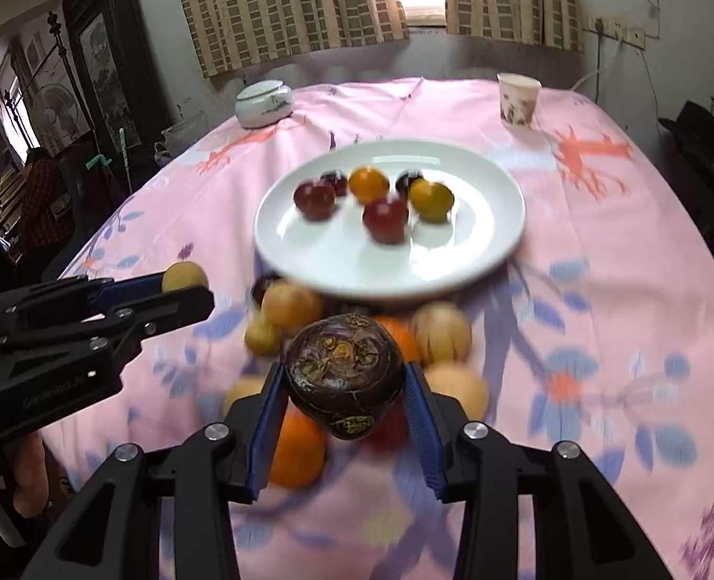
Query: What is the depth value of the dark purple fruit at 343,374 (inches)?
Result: 4.2 in
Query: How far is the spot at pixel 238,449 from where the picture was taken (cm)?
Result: 7.2 cm
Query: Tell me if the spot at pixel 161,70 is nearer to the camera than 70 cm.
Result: Nope
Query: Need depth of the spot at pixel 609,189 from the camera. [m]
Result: 0.285 m
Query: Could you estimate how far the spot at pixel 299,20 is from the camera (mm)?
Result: 853 mm
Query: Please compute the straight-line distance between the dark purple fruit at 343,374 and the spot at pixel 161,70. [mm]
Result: 1938 mm
